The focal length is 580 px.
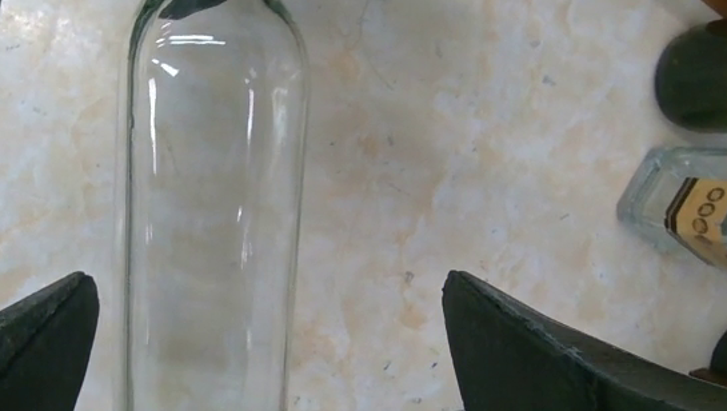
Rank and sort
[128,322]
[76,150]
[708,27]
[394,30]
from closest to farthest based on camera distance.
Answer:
[76,150]
[128,322]
[394,30]
[708,27]

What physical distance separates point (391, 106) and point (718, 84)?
20.1 centimetres

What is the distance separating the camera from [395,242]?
0.361 m

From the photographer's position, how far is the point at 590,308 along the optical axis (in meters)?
0.429

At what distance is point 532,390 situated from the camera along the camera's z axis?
0.343ft

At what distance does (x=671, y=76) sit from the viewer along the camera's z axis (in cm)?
40.9

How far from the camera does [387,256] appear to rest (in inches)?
14.19

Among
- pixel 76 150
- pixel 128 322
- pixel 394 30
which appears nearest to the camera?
pixel 76 150

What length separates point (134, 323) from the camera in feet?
0.998

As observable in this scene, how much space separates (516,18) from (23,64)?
0.287m

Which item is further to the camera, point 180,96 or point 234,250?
point 234,250

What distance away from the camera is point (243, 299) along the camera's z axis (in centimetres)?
32.7

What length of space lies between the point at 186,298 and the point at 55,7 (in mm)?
166

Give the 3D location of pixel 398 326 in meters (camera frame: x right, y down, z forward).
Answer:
(0.020, 0.076, 0.370)

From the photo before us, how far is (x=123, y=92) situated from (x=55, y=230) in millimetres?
80

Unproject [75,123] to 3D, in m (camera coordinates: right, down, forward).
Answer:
(-0.148, -0.042, 0.279)

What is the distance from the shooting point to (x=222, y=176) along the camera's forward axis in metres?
0.313

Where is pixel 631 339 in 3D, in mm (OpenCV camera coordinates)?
(194, 98, 449)

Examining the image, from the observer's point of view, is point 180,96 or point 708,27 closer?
point 180,96

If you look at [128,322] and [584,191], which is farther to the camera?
[584,191]

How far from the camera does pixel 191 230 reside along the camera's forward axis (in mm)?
310

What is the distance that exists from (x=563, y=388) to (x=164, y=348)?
0.874 feet

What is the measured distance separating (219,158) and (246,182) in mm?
20
